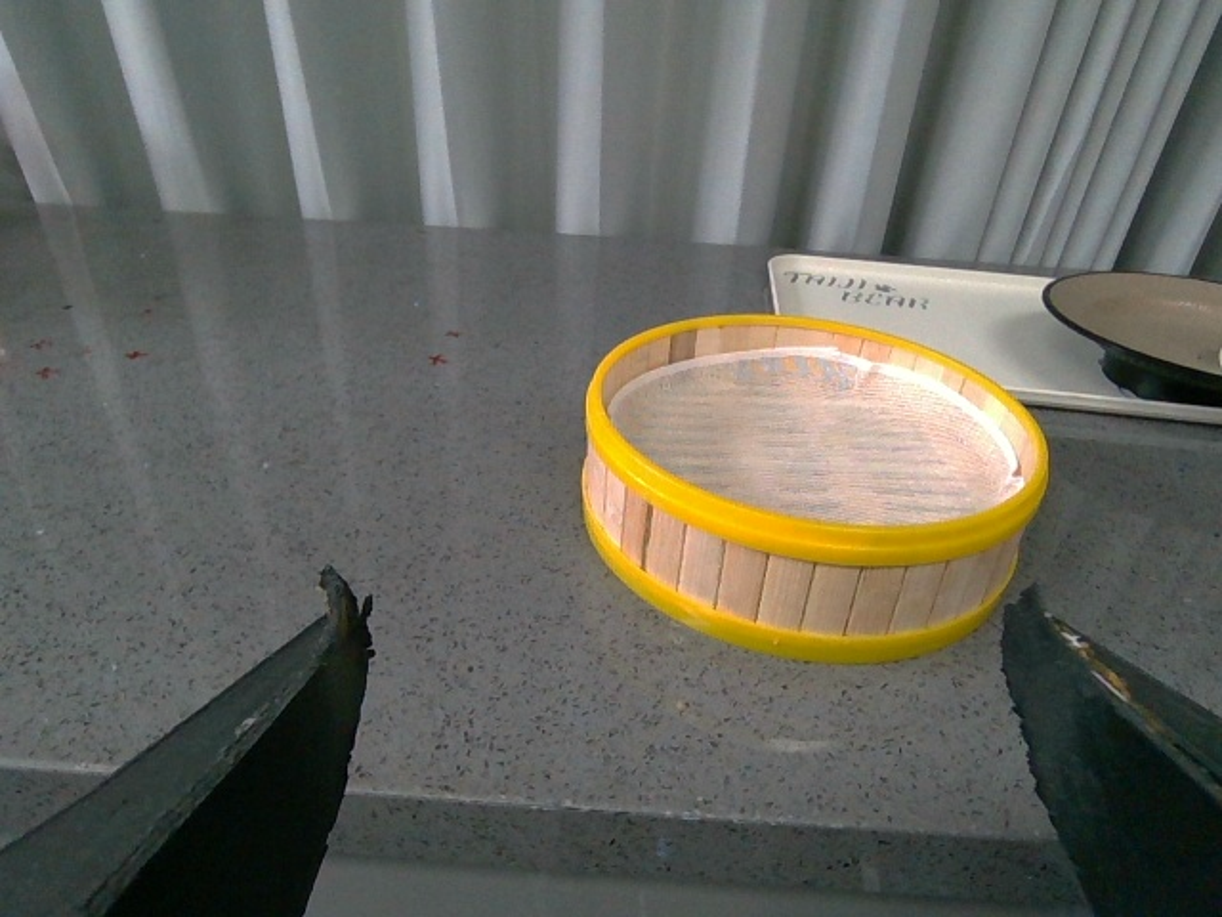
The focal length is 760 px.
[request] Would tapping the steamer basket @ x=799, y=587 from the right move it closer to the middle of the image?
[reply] yes
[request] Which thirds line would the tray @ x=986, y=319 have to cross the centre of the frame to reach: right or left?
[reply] left
